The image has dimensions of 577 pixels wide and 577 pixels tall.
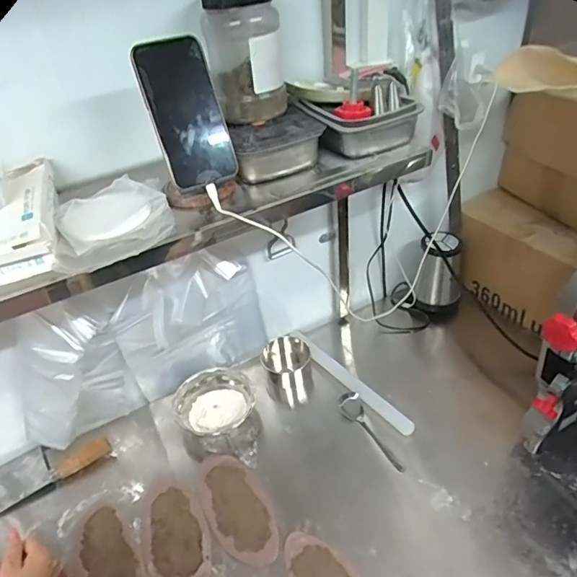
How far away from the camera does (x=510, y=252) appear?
3.052 ft

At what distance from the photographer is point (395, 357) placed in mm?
1055

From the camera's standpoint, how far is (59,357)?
72.1 centimetres

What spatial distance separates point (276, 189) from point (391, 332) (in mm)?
543

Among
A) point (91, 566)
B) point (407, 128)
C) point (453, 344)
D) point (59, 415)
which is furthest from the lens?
point (453, 344)

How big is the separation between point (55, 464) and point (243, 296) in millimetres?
430

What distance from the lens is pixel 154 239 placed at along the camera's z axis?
0.501 m

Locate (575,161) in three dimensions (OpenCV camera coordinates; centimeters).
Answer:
(45.8, -20.3, 76.3)

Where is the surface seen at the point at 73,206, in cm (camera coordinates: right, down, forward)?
(-25.0, -9.5, 55.7)

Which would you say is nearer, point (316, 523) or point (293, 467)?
point (316, 523)

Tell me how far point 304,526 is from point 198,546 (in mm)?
158

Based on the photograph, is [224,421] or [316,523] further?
[224,421]

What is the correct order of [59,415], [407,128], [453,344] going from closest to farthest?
[407,128]
[59,415]
[453,344]

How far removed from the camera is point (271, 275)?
1.060 metres

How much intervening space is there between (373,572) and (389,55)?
2.500 feet

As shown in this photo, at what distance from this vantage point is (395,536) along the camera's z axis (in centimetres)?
69.4

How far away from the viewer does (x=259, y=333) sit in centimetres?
95.8

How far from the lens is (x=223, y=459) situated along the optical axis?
0.811 m

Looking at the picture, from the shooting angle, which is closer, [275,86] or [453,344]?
[275,86]

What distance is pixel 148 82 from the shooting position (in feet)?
1.704

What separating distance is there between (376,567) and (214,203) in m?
0.537

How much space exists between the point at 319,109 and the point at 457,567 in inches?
25.31

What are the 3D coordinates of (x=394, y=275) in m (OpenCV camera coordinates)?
(0.234, -0.030, 1.061)
